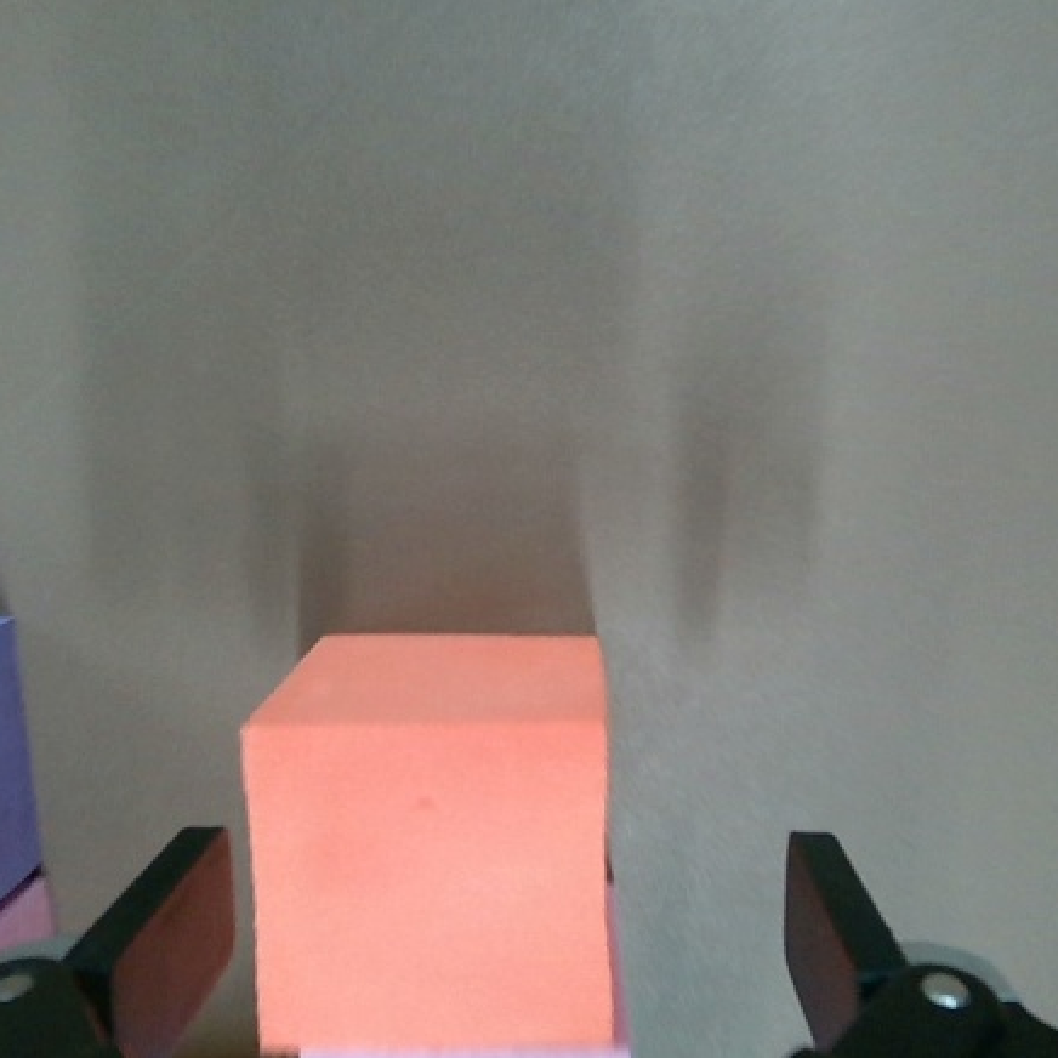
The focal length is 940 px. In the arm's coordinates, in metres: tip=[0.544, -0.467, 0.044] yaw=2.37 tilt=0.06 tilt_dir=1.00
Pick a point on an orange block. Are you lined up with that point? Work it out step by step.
Orange block: pixel (428, 835)
Going straight down, the gripper lands at: (509, 885)
Gap right in the picture ≈ -0.010 m
Gap up in the picture ≈ 0.019 m
Picture right, in the arm's axes = (cos(yaw), sin(yaw)) = (cos(2.37), sin(2.37)) = (-0.717, 0.697)
Picture up, in the arm's axes = (-sin(yaw), cos(yaw)) = (-0.697, -0.717)
Move = gap right * picture right + gap up * picture up = -0.010 * (-0.717, 0.697) + 0.019 * (-0.697, -0.717) = (-0.006, -0.021) m
Goal = tip + move = (0.544, -0.467) + (-0.006, -0.021) = (0.538, -0.488) m
Length of the move = sqrt((-0.006)^2 + (-0.021)^2) = 0.022 m
Lined up (within 0.02 m)? 0.022 >= 0.02, so no
